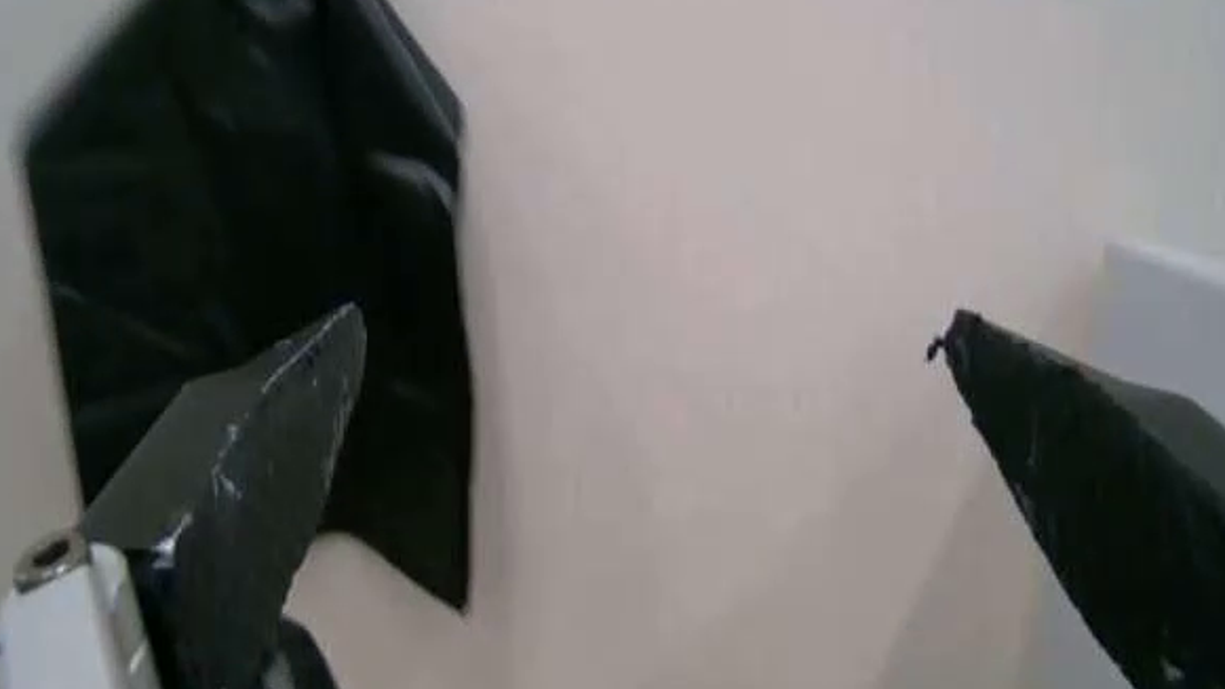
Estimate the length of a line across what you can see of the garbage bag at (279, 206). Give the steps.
Actual size ~ 25.6 cm
Edges: (34, 216), (455, 200)
Size in pixels = sqrt((455 - 34)**2 + (216 - 200)**2) = 421 px
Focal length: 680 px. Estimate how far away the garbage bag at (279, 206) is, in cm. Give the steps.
Distance = focal length * actual size / size in pixels = 680 * 25.6 / 421 = 41.3 cm
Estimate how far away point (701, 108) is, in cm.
47.7
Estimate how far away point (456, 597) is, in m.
0.465
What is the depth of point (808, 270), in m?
0.502
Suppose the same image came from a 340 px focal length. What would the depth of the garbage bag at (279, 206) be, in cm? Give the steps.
Distance = focal length * actual size / size in pixels = 340 * 25.6 / 421 = 20.7 cm
